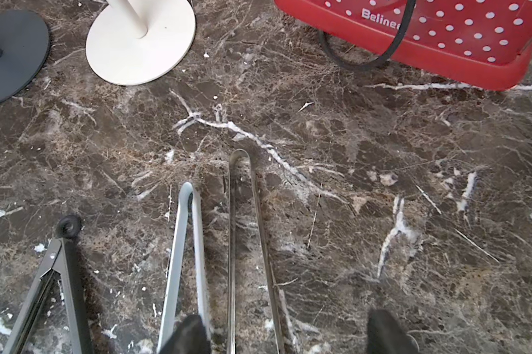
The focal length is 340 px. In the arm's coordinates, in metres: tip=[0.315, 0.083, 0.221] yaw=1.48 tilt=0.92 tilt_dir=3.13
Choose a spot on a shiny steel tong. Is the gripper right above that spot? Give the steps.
Shiny steel tong: pixel (239, 153)
Spot straight below the gripper: (311, 319)
Error right in the image ≈ -0.072 m
Error up in the image ≈ 0.142 m
Image right, in the arm's axes = (cos(yaw), sin(yaw)) = (cos(1.48), sin(1.48)) = (0.091, 0.996)
Image up, in the arm's axes = (-sin(yaw), cos(yaw)) = (-0.996, 0.091)
Move = error right × image right + error up × image up = -0.072 × (0.091, 0.996) + 0.142 × (-0.996, 0.091) = (-0.148, -0.059) m
Target = tip + move = (0.315, 0.083) + (-0.148, -0.059) = (0.167, 0.024) m
Length of the move = √((-0.148)² + (-0.059)²) = 0.159 m
Lined up (within 0.02 m)? 0.159 ≥ 0.02, so no
